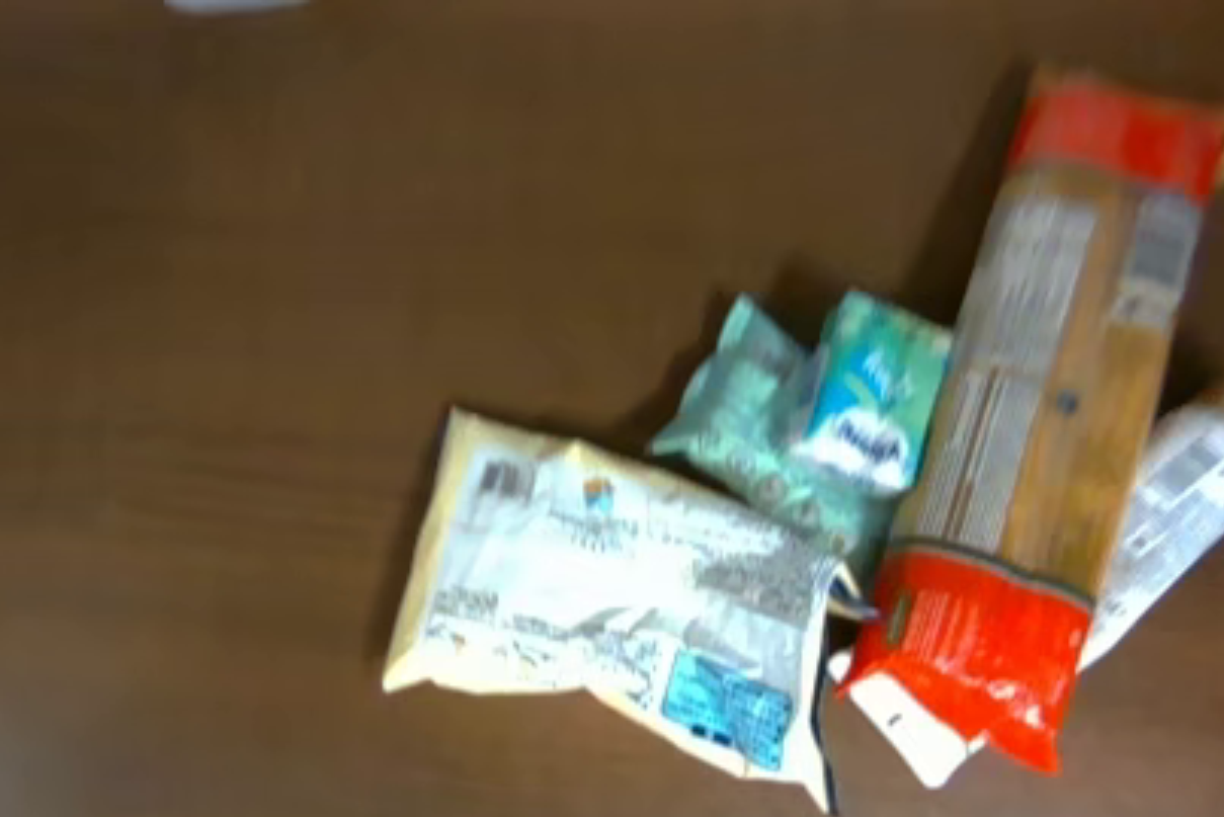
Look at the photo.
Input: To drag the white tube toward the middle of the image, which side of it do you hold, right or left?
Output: Left
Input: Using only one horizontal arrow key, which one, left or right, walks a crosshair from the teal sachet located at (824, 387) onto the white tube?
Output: Right
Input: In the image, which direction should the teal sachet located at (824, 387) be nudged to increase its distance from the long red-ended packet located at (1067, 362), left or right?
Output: Left
